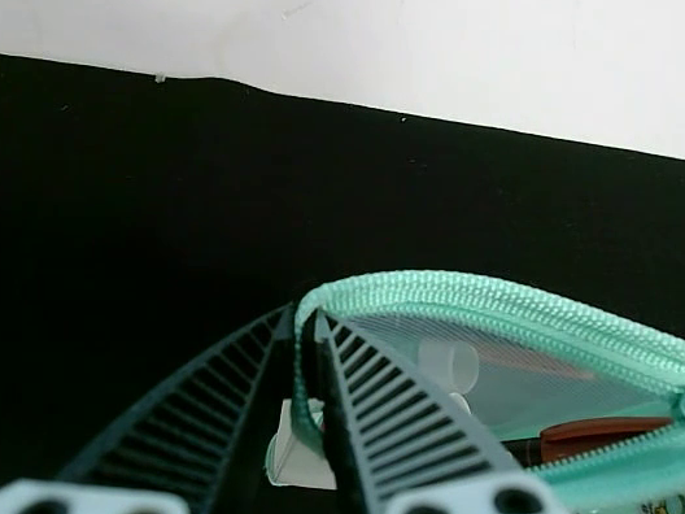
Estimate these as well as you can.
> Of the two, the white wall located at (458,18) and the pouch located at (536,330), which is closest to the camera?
The pouch
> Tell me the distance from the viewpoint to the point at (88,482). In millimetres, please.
88 mm
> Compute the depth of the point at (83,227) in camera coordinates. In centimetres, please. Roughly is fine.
24 cm
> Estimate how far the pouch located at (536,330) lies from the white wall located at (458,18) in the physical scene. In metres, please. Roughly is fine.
0.18 m
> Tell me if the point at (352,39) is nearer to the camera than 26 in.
Yep
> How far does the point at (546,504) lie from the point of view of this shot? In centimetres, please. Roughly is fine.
8 cm
